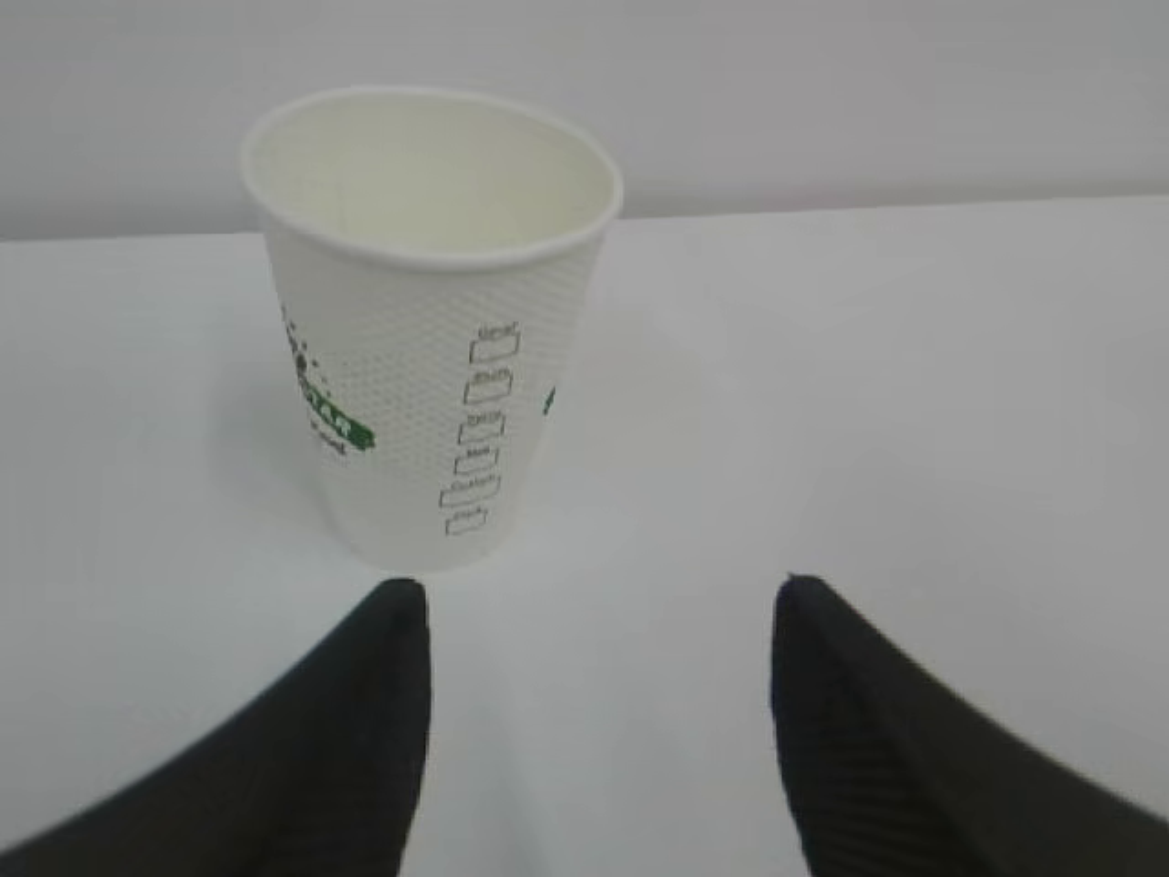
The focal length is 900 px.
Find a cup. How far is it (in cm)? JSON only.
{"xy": [430, 320], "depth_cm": 18.7}
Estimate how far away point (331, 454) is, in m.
0.233
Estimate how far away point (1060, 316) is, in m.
0.425
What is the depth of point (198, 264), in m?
0.365
